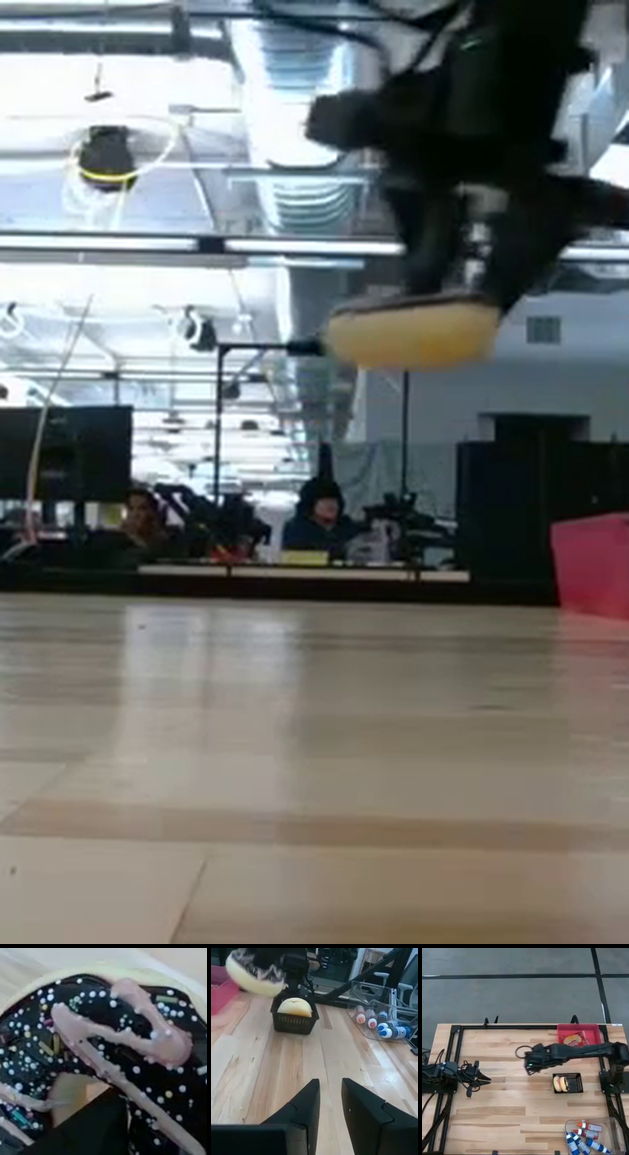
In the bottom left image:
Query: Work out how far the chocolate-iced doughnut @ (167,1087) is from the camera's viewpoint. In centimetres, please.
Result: 9.1cm
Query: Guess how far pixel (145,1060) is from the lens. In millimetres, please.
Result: 91mm
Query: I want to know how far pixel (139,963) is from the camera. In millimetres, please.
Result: 260mm
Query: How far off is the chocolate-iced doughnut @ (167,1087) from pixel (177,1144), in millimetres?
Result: 16mm
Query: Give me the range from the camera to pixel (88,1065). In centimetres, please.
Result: 9.8cm
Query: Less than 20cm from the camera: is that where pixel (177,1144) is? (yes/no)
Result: yes
